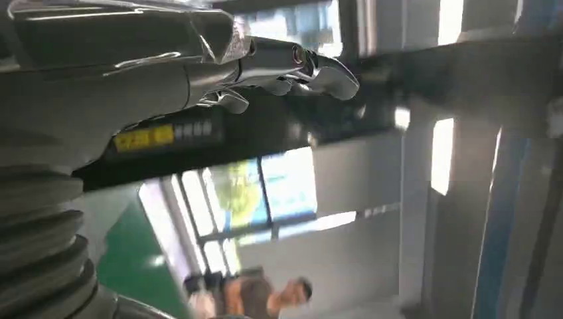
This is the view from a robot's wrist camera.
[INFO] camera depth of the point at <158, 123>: 47.8 cm.
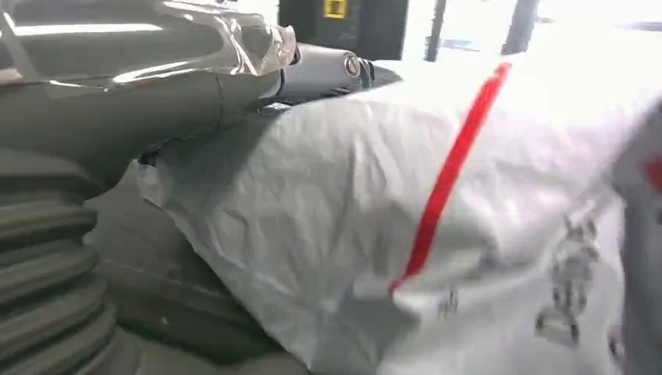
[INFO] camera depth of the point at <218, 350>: 13.4 cm.
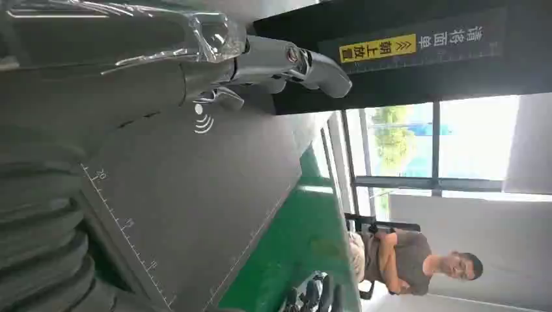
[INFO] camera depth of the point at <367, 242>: 176.5 cm.
